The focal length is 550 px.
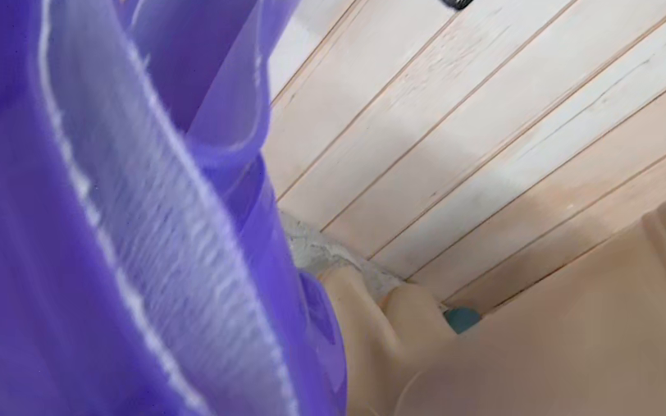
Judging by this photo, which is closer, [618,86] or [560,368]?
[560,368]

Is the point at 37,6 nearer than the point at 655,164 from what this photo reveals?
Yes

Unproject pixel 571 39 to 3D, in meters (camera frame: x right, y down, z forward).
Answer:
(0.187, -0.125, 0.546)

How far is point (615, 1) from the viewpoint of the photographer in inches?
20.85

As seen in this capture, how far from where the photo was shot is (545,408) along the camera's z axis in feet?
1.15

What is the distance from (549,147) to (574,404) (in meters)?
0.32

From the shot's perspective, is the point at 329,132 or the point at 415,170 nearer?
the point at 329,132

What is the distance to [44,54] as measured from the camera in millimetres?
78

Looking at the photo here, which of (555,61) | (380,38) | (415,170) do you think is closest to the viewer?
(380,38)

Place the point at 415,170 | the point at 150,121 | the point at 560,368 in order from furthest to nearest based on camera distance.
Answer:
the point at 415,170
the point at 560,368
the point at 150,121

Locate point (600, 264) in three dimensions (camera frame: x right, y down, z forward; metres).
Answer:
(0.151, 0.035, 0.371)

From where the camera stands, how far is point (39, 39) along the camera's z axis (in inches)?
3.13

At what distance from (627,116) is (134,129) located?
0.61 meters

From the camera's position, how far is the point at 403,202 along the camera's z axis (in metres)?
0.65

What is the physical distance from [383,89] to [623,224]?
334mm

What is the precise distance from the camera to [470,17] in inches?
20.49

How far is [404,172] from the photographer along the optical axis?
61.8 cm

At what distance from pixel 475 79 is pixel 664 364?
29.8cm

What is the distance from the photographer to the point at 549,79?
1.868ft

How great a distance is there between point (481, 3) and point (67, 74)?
478mm

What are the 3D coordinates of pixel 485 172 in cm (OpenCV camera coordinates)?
(14.6, -2.8, 63.2)

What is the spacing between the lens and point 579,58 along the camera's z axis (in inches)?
22.07

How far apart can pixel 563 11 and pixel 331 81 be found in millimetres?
186
